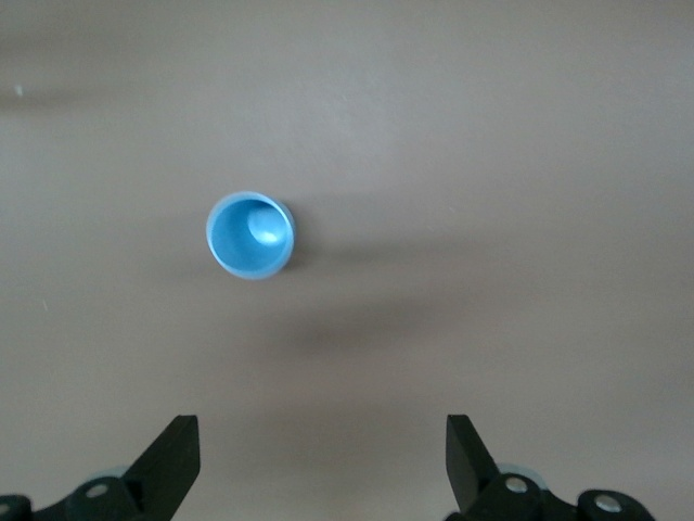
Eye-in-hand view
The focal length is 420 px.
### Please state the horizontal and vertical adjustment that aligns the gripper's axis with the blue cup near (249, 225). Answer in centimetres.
Shift 10.8 cm to the left and 8.0 cm up.

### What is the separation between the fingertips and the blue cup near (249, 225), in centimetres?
About 36.1 cm from the blue cup near (249, 225).

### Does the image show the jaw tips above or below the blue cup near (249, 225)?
The jaw tips appear below the blue cup near (249, 225) in the image.

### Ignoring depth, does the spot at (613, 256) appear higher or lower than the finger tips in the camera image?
In the camera image, the spot at (613, 256) appears higher than the finger tips.

